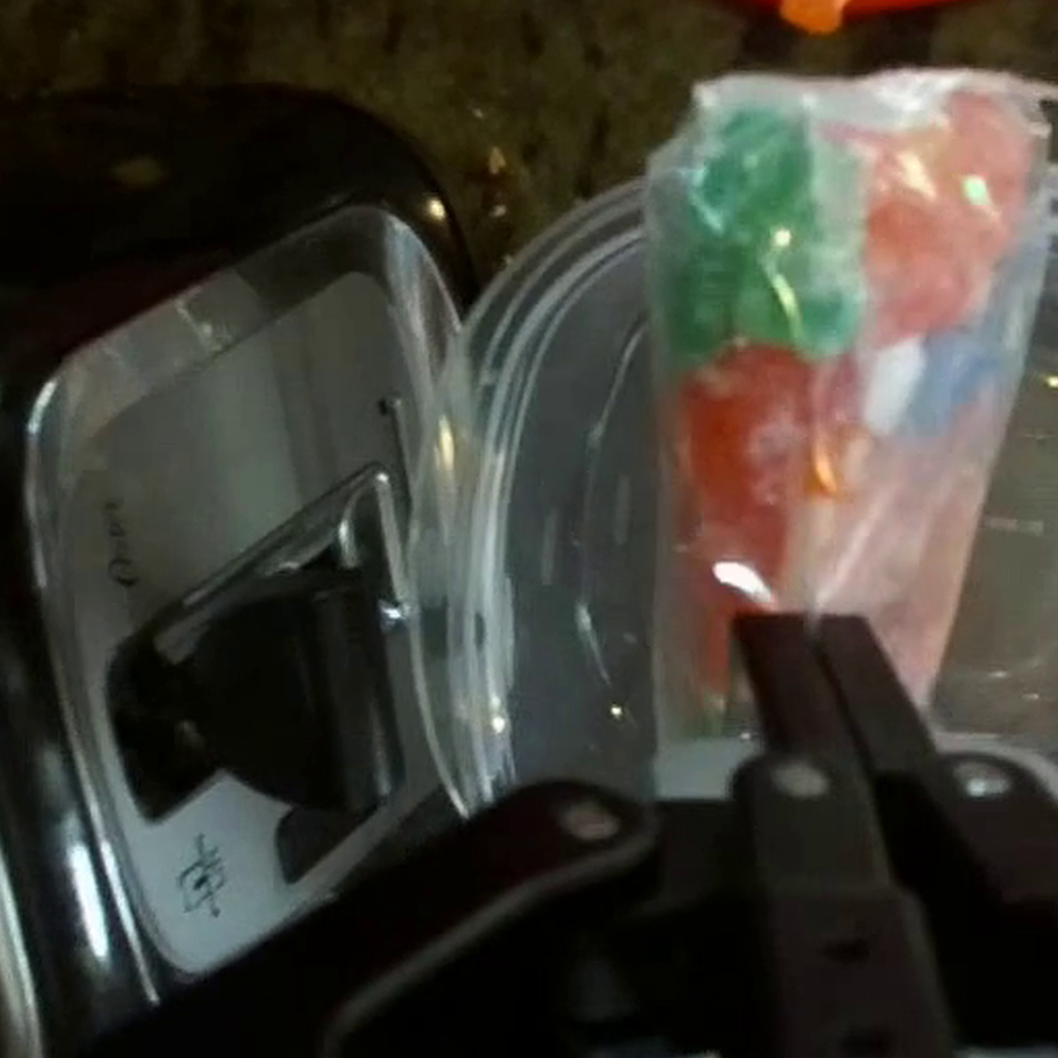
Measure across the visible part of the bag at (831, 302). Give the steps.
Real size ~ 6.4 cm
Opposite edges: (727, 617), (908, 71)
Size in the image = sqrt((908 - 727)**2 + (617 - 71)**2) = 575 px
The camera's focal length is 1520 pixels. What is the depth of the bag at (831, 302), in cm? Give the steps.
Depth = focal length * real size / size in the image = 1520 * 6.4 / 575 = 16.9 cm
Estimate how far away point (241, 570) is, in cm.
24.9
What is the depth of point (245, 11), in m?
0.34
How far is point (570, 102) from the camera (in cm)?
32.6
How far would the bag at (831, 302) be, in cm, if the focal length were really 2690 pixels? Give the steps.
Depth = focal length * real size / size in the image = 2690 * 6.4 / 575 = 29.9 cm
